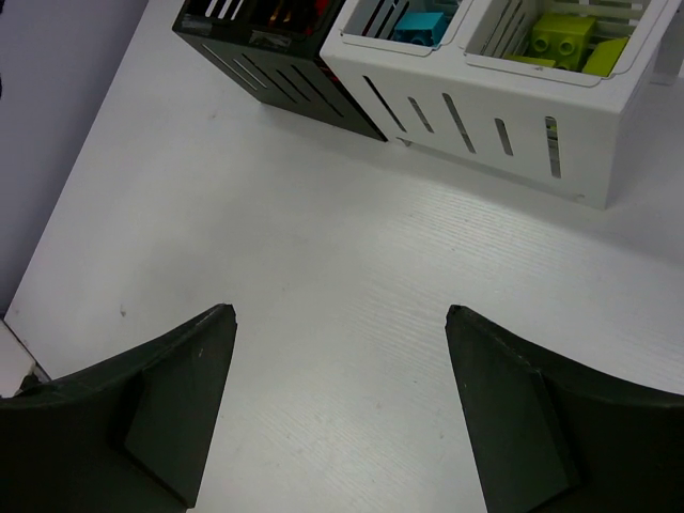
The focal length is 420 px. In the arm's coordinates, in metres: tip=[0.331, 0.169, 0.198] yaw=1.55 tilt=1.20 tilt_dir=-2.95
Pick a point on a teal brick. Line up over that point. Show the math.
Teal brick: pixel (417, 24)
Going straight down, the gripper lands at: (467, 350)
Gap right in the image ≈ 0.005 m (measured parallel to the ground, though from here the point appears left of the landing spot)
Gap up in the image ≈ 0.223 m
Image right, in the arm's axes = (cos(yaw), sin(yaw)) = (cos(1.55), sin(1.55)) = (0.021, 1.000)
Image up, in the arm's axes = (-sin(yaw), cos(yaw)) = (-1.000, 0.021)
Move = gap right · image right + gap up · image up = 0.005 · (0.021, 1.000) + 0.223 · (-1.000, 0.021) = (-0.223, 0.010) m
Goal = tip + move = (0.331, 0.169) + (-0.223, 0.010) = (0.108, 0.179) m
Distance to move = √((-0.223)² + 0.010²) = 0.223 m
Lined up before moving (within 0.02 m)? 0.223 ≥ 0.02, so no
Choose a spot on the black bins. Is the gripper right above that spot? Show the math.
Black bins: pixel (267, 64)
Going straight down, the gripper lands at: (467, 350)
Gap right in the image ≈ -0.117 m
Gap up in the image ≈ 0.227 m
Image right, in the arm's axes = (cos(yaw), sin(yaw)) = (cos(1.55), sin(1.55)) = (0.021, 1.000)
Image up, in the arm's axes = (-sin(yaw), cos(yaw)) = (-1.000, 0.021)
Move = gap right · image right + gap up · image up = -0.117 · (0.021, 1.000) + 0.227 · (-1.000, 0.021) = (-0.229, -0.112) m
Goal = tip + move = (0.331, 0.169) + (-0.229, -0.112) = (0.102, 0.057) m
Distance to move = √((-0.229)² + (-0.112)²) = 0.255 m
Lined up (within 0.02 m)? 0.255 ≥ 0.02, so no
